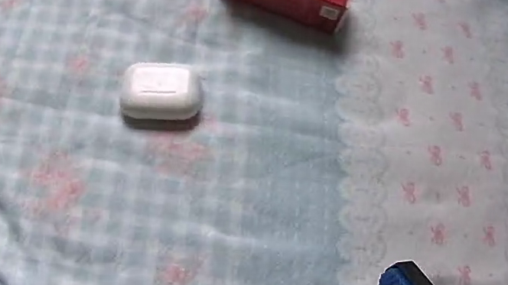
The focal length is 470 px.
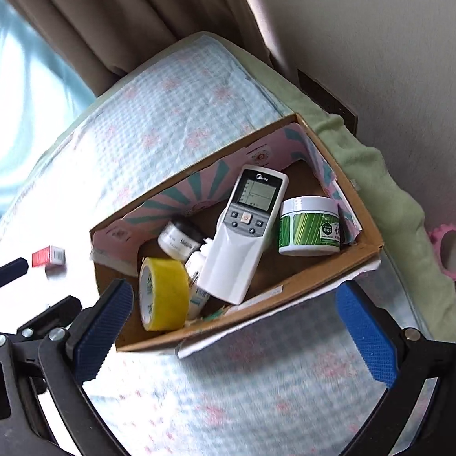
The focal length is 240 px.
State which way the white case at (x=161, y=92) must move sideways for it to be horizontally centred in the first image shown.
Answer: right
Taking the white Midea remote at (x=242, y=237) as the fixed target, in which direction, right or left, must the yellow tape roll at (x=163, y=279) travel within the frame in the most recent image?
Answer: right
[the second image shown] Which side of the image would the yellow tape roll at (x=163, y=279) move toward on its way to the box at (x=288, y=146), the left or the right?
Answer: right
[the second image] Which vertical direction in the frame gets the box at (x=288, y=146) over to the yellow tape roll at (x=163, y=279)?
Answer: down
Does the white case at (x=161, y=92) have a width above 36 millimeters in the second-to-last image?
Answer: yes
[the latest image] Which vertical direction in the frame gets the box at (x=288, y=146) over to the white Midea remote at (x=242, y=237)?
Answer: down
